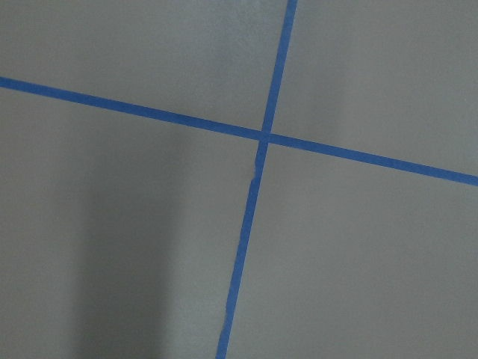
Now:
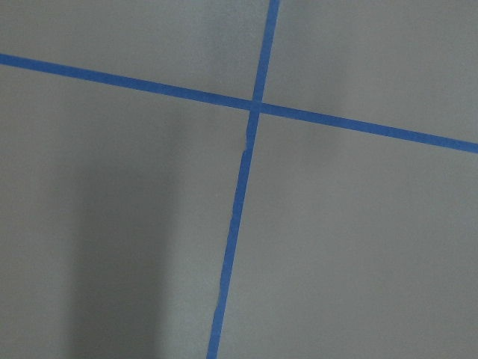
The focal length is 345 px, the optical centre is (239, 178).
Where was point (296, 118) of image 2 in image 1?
[303, 149]
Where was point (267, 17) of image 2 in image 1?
[278, 52]
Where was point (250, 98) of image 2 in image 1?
[260, 128]
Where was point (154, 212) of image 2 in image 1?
[165, 236]
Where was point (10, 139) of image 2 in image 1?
[29, 163]
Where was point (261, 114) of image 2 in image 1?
[269, 143]
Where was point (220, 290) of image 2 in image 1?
[226, 313]
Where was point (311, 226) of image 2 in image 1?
[315, 252]
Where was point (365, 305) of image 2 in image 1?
[366, 331]
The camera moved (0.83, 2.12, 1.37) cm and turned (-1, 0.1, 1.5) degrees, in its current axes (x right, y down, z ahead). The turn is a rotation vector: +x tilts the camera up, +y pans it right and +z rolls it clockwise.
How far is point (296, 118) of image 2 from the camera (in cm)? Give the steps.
Match in image 1: (303, 149)
Lens distortion: small
Without the rotation = (303, 149) rotated by (1, -0.1, -1.5) degrees = (302, 141)
Parallax in y = 141 − 118 = 23 px
Pixels from centre = 141 − 178 = -37 px
Depth = (focal length × move down − pixels from centre × move ahead) / parallax = (345 × 2.12 − (-37) × 1.37) / 23 = (731.4 − (-50.69)) / 23 = 782.09 / 23 = 34.0 cm
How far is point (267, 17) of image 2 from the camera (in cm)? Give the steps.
Match in image 1: (278, 52)
Lens distortion: small
Without the rotation = (278, 52) rotated by (1, -0.1, -1.5) degrees = (274, 44)
Parallax in y = 44 − 17 = 27 px
Pixels from centre = 44 − 178 = -134 px
Depth = (focal length × move down − pixels from centre × move ahead) / parallax = (345 × 2.12 − (-134) × 1.37) / 27 = (731.4 − (-183.58)) / 27 = 914.98 / 27 = 33.9 cm
